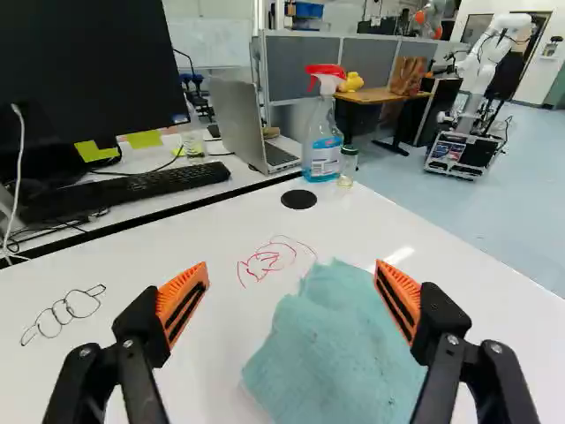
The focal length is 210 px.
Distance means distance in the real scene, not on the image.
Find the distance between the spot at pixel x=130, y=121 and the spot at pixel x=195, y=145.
About 177 millimetres.
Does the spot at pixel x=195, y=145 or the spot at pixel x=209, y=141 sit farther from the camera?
The spot at pixel x=209, y=141, I'd say.
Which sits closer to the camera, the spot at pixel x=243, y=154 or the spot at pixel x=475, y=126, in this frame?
It looks like the spot at pixel x=243, y=154 is nearer.
